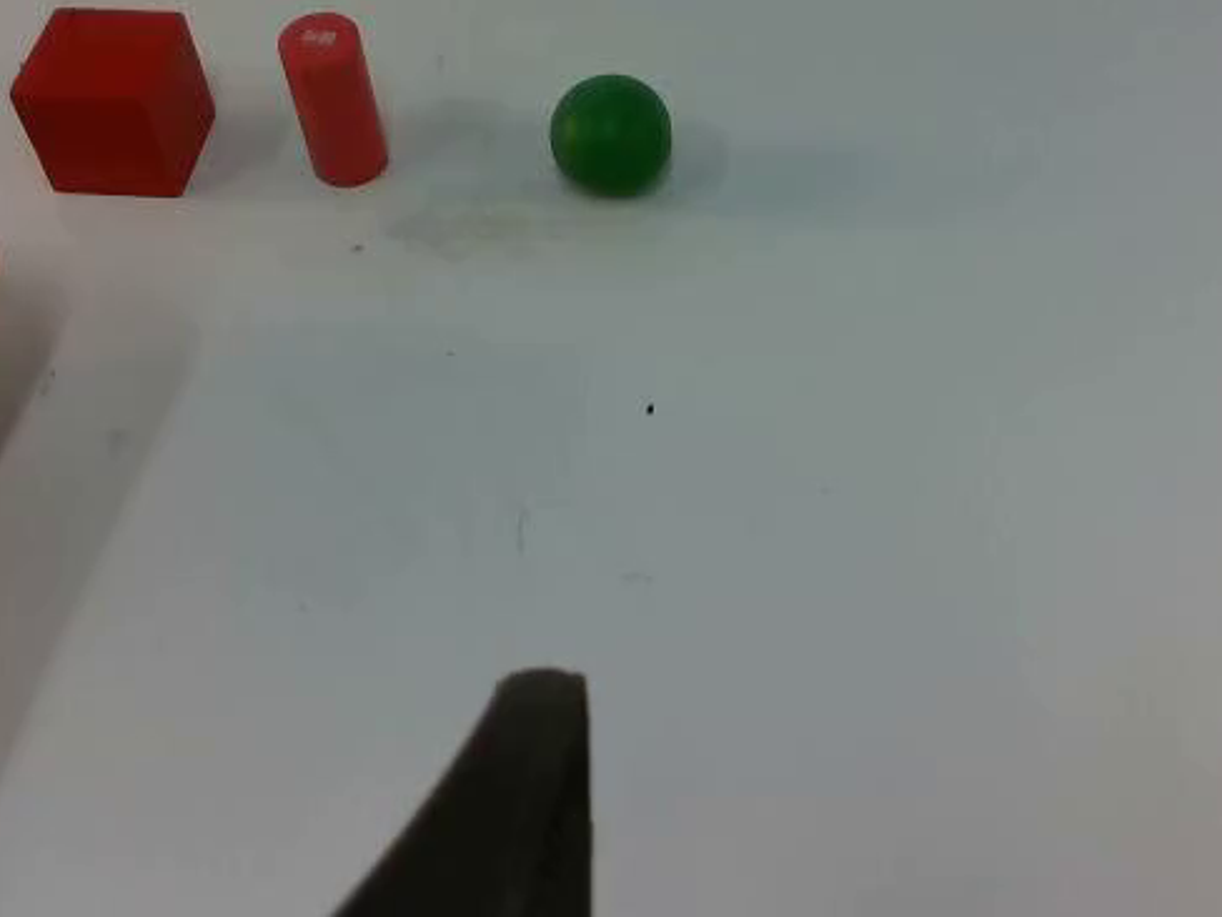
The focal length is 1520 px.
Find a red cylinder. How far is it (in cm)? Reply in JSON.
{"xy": [319, 46], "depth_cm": 53.3}
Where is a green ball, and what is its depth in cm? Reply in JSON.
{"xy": [609, 126], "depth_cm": 54.0}
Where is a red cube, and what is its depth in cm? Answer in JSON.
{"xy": [108, 96], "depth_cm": 53.8}
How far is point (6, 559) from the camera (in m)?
0.47
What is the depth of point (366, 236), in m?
0.56
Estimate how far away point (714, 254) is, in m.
0.55
